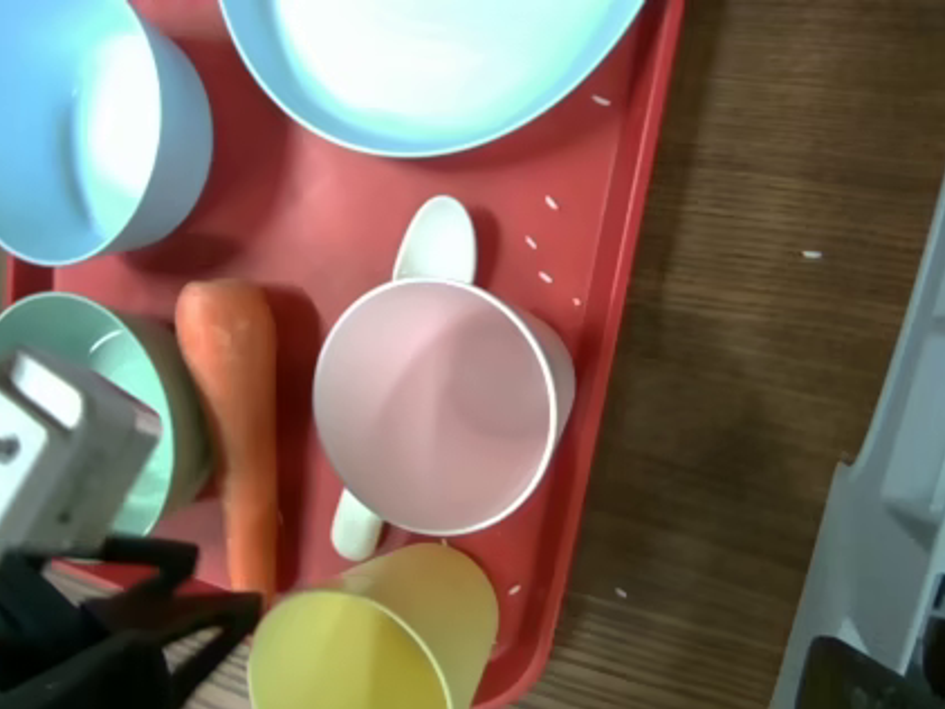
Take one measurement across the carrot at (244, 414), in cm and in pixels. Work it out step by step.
Actual size: about 12.5 cm
Endpoints: (215, 282), (276, 560)
Size in the image = sqrt((276 - 215)^2 + (560 - 282)^2) = 285 px
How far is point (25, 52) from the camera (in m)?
0.32
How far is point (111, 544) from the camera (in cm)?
24.1
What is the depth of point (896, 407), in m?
0.21
